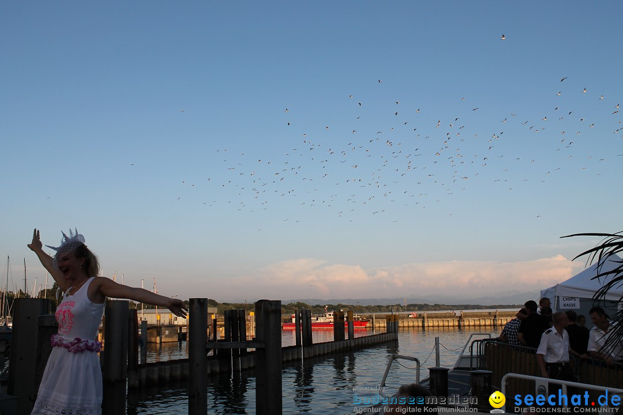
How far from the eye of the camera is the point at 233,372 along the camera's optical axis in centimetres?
2570

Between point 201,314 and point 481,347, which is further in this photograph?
point 481,347

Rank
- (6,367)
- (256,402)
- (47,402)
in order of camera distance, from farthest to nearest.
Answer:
1. (6,367)
2. (256,402)
3. (47,402)

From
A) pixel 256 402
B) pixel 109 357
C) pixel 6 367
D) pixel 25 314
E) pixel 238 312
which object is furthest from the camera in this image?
pixel 238 312

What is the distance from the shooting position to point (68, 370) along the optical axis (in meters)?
3.94

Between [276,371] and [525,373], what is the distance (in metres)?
5.00

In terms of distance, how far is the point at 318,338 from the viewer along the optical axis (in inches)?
2790

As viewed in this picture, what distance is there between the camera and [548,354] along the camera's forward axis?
841 centimetres

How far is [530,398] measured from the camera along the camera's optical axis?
6.81 metres

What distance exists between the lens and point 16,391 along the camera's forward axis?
21.8 feet

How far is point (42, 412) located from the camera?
391cm

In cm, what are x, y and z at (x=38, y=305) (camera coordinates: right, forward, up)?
(-359, 700, -129)

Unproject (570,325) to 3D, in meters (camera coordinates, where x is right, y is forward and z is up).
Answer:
(4.97, 10.22, -2.26)

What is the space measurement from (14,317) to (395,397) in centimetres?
521

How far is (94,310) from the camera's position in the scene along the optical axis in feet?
13.3

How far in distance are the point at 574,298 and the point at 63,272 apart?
58.1ft

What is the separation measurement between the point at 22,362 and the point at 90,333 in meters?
3.55

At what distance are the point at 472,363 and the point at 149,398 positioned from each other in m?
12.0

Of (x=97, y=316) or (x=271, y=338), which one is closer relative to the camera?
(x=97, y=316)

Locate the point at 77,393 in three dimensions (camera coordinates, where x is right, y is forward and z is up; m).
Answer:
(-1.72, 3.91, -1.37)

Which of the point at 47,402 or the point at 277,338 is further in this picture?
the point at 277,338

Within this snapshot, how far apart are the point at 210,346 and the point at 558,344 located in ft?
27.4

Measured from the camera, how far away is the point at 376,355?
41.0 metres
